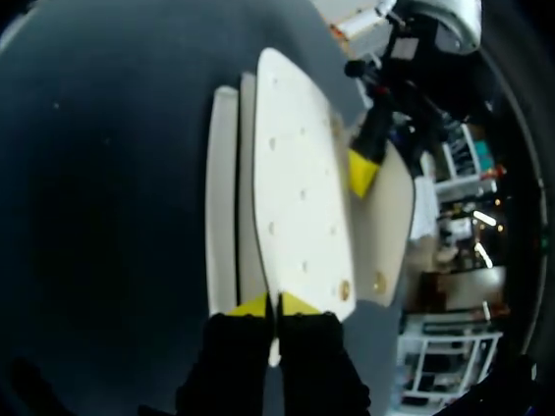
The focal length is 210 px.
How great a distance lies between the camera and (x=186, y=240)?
0.12 meters

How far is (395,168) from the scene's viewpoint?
15.8 centimetres

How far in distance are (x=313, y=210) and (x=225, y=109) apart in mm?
112

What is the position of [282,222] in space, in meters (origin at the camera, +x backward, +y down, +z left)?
(-0.116, 0.008, -0.003)

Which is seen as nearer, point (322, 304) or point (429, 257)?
point (322, 304)

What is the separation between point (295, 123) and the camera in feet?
0.46

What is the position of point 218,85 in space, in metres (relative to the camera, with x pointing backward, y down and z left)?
(-0.163, -0.113, 0.053)

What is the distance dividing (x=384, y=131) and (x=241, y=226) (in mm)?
143

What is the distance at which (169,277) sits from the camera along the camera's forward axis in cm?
11.1

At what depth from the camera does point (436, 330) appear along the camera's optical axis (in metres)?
2.09

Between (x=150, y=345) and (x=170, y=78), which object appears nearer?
(x=150, y=345)

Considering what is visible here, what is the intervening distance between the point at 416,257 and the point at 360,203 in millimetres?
4170

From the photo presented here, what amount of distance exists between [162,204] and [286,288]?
0.298 ft

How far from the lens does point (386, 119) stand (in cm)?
15.2

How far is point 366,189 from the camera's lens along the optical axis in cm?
18.2

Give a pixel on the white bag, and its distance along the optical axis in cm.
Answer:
(298, 185), 13.2 cm

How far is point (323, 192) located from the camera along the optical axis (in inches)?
6.09

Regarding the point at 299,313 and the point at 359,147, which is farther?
the point at 359,147
